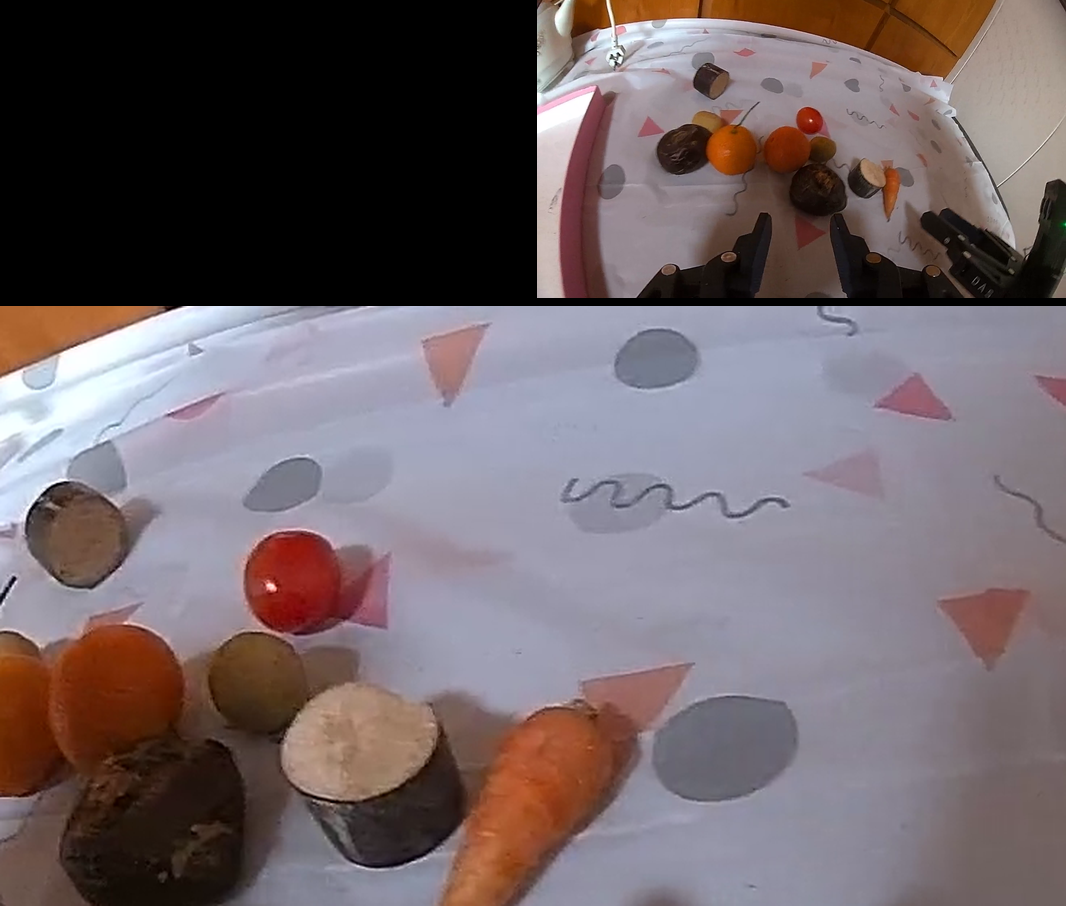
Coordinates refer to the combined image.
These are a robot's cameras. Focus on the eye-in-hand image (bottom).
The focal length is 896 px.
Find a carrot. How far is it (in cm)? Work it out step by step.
Pixel: (531, 823)
Endpoints: (477, 795), (550, 862)
Size in pixels = √((550 − 477)² + (862 − 795)²) = 99 px
Real size ≈ 1.9 cm
Distance = focal length × real size ÷ size in pixels = 896 × 1.9 ÷ 99 = 17.2 cm
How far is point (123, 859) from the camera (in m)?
0.158
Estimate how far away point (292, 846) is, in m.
0.180
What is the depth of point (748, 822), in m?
0.169
